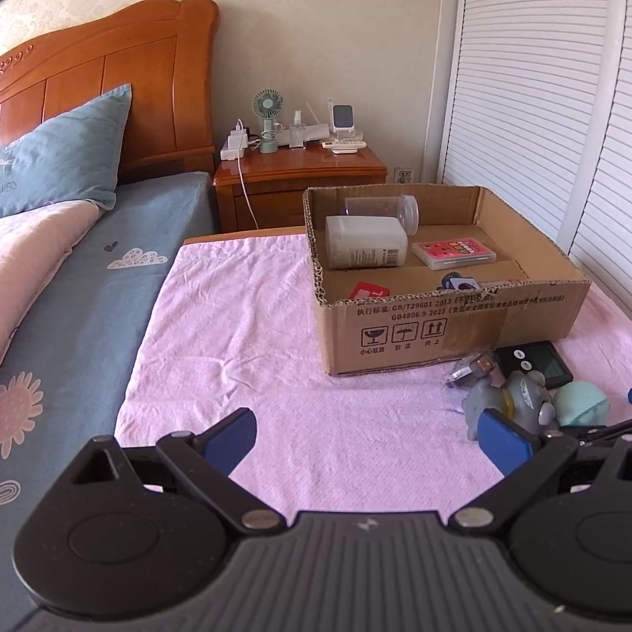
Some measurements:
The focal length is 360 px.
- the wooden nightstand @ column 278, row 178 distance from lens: 87.7 centimetres
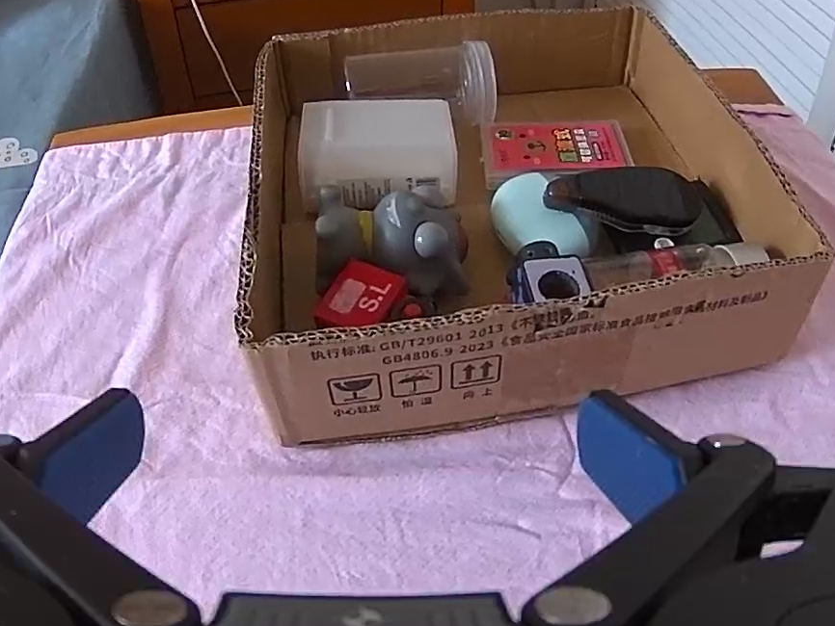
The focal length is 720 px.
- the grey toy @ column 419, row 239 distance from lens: 32.1 centimetres
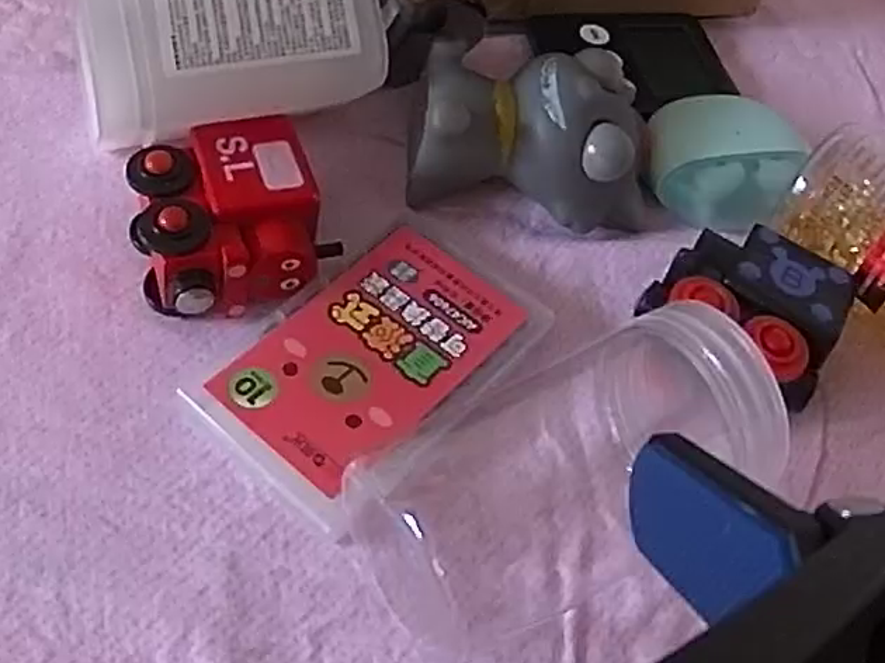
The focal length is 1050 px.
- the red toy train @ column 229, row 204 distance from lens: 27.2 centimetres
